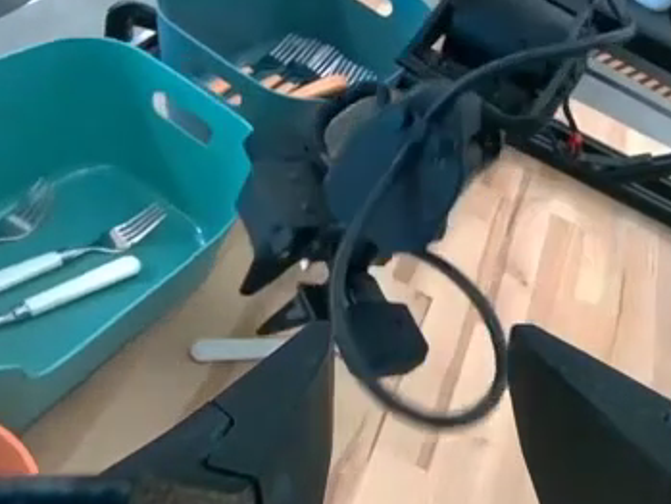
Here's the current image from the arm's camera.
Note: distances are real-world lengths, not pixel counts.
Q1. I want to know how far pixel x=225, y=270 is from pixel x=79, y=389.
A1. They're about 14.6 centimeters apart.

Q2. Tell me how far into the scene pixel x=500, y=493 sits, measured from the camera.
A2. About 46.0 centimeters.

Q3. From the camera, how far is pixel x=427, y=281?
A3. Looks like 57.2 centimeters.

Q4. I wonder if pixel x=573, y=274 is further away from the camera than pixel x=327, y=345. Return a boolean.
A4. True

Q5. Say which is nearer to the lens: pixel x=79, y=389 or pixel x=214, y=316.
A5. Pixel x=79, y=389 is closest.

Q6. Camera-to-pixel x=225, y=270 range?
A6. Close to 51.9 centimeters.

